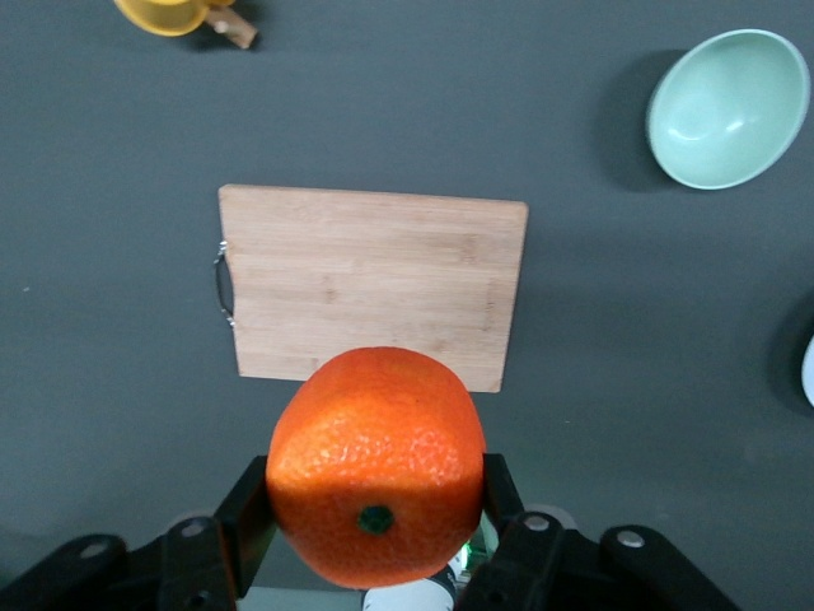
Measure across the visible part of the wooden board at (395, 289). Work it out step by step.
Physical size ~ 32.7 cm
Edges: (231, 279), (514, 297)
Size in the image = sqrt((514 - 231)**2 + (297 - 279)**2) = 284 px
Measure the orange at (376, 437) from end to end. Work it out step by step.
Physical size ~ 6.9 cm
Edges: (367, 587), (383, 347)
Size in the image = sqrt((383 - 367)**2 + (587 - 347)**2) = 241 px
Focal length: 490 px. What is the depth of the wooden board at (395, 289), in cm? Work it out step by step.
Depth = focal length * physical size / size in the image = 490 * 32.7 / 284 = 56.4 cm
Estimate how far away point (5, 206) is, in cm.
55.0
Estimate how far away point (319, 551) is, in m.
0.128
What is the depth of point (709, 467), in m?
0.676
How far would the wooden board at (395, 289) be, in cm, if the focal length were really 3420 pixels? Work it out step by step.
Depth = focal length * physical size / size in the image = 3420 * 32.7 / 284 = 393.8 cm
